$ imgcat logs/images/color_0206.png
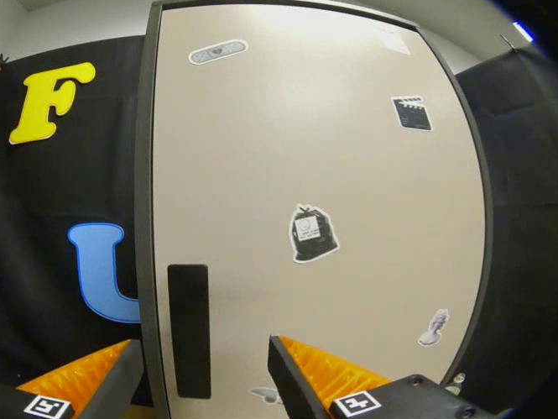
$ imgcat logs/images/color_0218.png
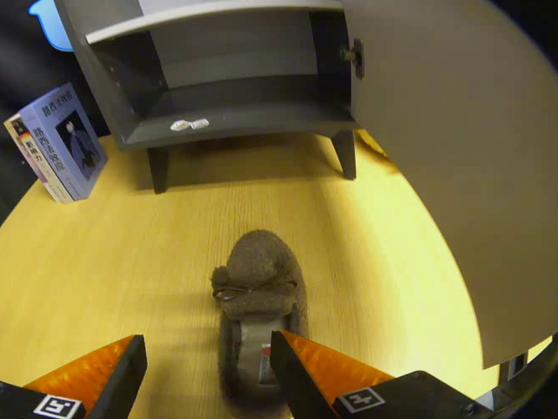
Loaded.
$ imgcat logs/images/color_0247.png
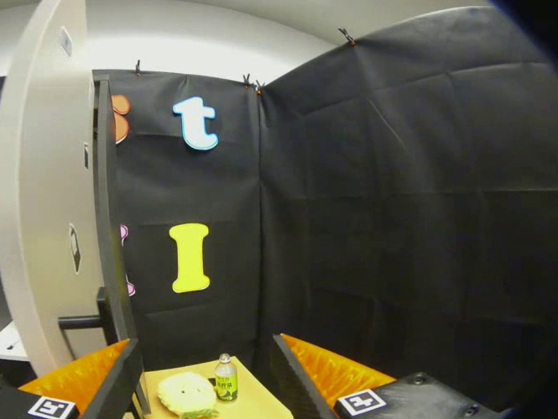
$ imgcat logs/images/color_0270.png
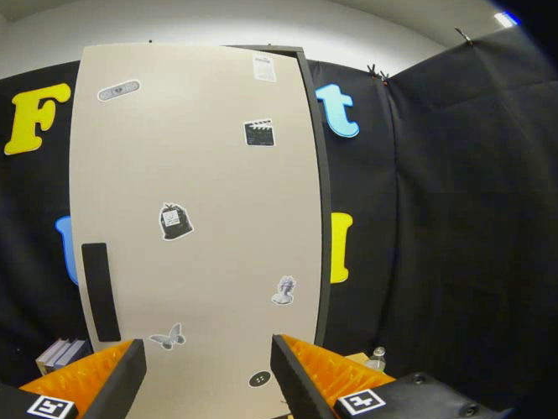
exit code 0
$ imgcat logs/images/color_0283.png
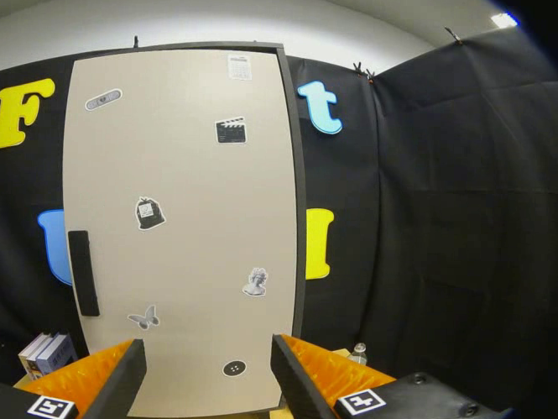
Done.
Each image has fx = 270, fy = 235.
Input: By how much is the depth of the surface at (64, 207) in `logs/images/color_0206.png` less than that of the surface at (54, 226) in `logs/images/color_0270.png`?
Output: 11.5 cm
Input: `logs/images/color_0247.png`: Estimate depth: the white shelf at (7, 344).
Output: 29.1 cm
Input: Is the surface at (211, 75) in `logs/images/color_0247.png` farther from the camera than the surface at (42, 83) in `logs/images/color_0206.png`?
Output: Yep
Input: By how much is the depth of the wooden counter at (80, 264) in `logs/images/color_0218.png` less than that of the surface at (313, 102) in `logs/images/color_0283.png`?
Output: 76.2 cm
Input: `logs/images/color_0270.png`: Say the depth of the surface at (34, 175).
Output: 71.0 cm
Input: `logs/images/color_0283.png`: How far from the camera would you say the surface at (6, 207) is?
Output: 66.0 cm
